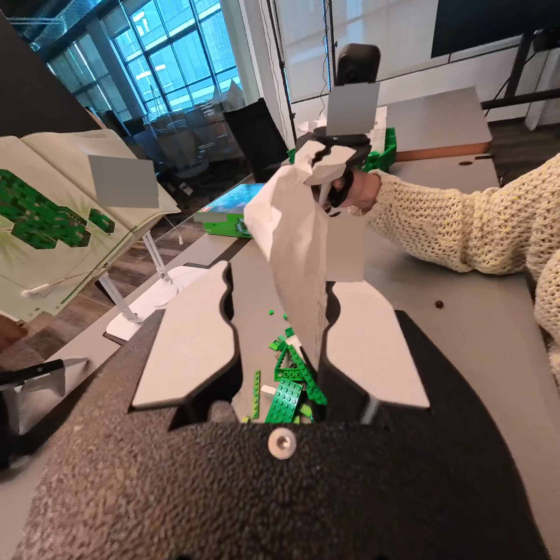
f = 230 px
Prompt: Is the distance from the camera to the spot at pixel column 488, row 32 smaller than the distance from the camera to the spot at pixel column 134, row 406?
Response: No

Prompt: For this image, determine the depth of the spot at pixel column 540, row 317. Measure in millimetres.
Response: About 283mm

Prompt: Which object, the spot at pixel column 205, row 278 or the spot at pixel column 549, row 463, has more distance to the camera?
Response: The spot at pixel column 549, row 463

Prompt: Which of these two is further from the camera: the spot at pixel column 29, row 117, the spot at pixel column 432, row 3?
Response: The spot at pixel column 432, row 3

Prompt: How far is the spot at pixel column 29, row 117 from the spot at pixel column 134, row 406, in millimetres?
Response: About 522mm

